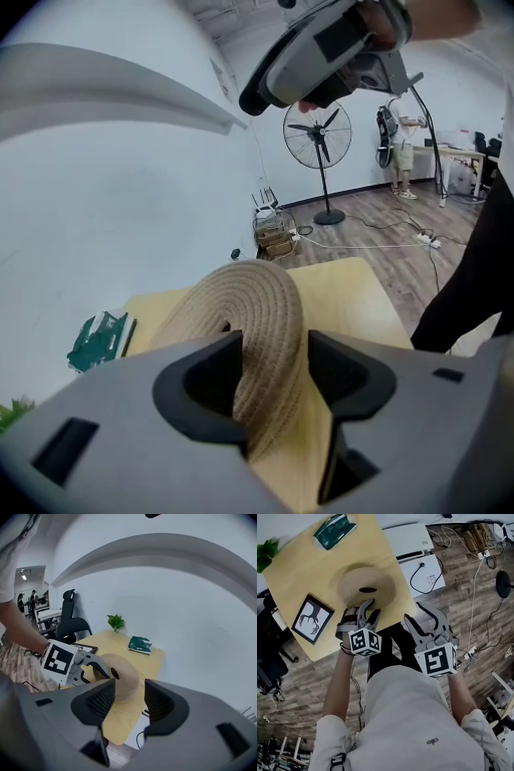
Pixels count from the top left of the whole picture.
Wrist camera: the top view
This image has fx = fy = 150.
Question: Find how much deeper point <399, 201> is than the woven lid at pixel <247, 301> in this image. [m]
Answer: 1.48 meters.

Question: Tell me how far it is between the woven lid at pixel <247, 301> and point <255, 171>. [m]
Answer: 2.40 meters.

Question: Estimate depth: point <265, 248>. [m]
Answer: 1.70 meters.

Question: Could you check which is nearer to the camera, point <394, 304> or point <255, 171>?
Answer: Point <394, 304>.

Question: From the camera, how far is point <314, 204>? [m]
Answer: 2.46 meters.

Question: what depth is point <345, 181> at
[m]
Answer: 2.23 meters.

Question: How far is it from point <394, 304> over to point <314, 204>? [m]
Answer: 2.13 meters.

